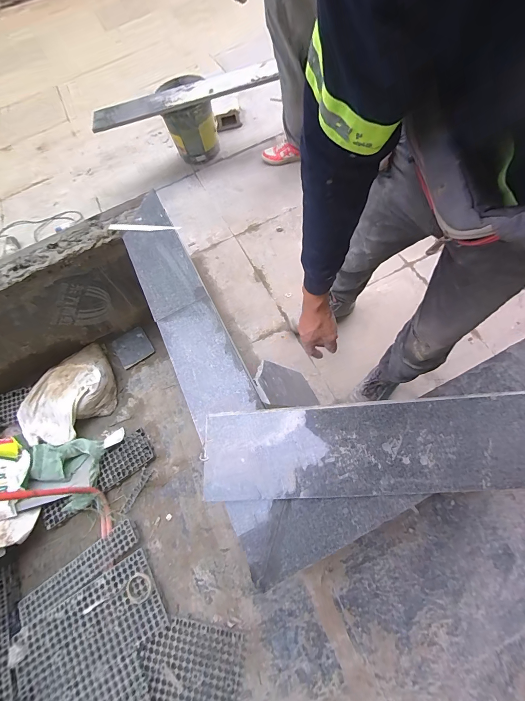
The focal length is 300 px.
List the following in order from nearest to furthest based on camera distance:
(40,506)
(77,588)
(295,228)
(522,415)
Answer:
(522,415) → (77,588) → (40,506) → (295,228)

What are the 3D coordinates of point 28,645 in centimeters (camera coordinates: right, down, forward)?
(-82.7, 104.3, 107.1)

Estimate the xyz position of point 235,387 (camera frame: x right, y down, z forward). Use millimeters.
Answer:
(-71, 96, 794)

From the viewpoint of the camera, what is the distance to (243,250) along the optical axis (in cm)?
158.9

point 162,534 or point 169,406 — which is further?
point 169,406

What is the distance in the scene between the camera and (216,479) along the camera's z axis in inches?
26.54

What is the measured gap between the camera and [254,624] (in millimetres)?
1068

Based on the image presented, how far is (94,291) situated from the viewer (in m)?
1.342

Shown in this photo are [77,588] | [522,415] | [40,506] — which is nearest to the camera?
[522,415]

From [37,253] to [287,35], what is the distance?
4.529 ft

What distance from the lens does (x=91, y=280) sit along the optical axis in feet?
4.225

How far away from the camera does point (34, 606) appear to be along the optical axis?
1.137 meters

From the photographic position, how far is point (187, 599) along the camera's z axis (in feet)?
3.675

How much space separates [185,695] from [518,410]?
4.370 ft

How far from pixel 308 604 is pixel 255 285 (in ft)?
4.246

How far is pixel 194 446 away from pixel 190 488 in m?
0.170

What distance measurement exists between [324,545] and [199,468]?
0.814 m

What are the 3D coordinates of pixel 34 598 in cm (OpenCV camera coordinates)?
(-86.9, 94.5, 115.3)

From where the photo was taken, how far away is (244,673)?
3.314 feet

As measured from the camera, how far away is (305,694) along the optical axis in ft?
3.198

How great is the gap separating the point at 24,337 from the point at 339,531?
150.2 cm

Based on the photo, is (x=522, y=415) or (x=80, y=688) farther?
(x=80, y=688)

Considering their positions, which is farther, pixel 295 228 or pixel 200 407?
pixel 295 228
